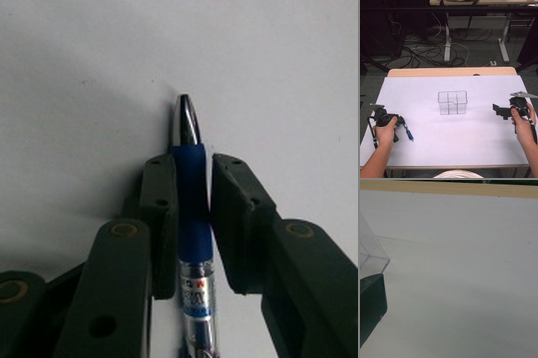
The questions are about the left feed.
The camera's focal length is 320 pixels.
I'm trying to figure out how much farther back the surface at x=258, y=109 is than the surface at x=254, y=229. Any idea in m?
The depth of the surface at x=258, y=109 exceeds that of the surface at x=254, y=229 by 0.061 m.
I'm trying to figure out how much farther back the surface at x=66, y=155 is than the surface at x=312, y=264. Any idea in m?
The depth of the surface at x=66, y=155 exceeds that of the surface at x=312, y=264 by 0.029 m.
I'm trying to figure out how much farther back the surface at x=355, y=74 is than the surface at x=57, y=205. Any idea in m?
The depth of the surface at x=355, y=74 exceeds that of the surface at x=57, y=205 by 0.094 m.
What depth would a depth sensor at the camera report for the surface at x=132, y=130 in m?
The surface at x=132, y=130 has a depth from the camera of 0.104 m.
